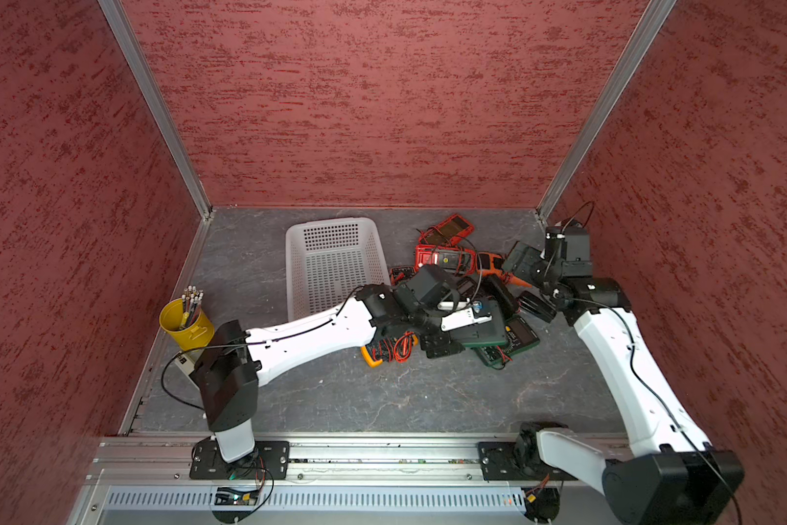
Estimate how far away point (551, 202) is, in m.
1.234
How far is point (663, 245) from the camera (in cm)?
78.8
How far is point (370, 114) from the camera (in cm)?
98.6
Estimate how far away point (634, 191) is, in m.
0.873
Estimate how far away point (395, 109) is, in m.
0.979
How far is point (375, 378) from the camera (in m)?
0.870
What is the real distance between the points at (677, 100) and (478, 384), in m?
0.763
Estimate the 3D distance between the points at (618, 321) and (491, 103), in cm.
68.2
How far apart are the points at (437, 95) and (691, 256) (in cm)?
66.9
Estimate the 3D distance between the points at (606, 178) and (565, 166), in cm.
15.5
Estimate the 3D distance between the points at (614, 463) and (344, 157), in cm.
93.0
